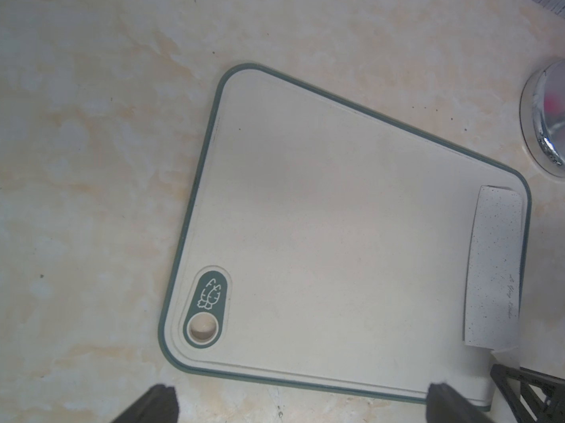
<question>How far are the pincers' tips from the cutting board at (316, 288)?</question>
<answer>~0.179 metres.</answer>
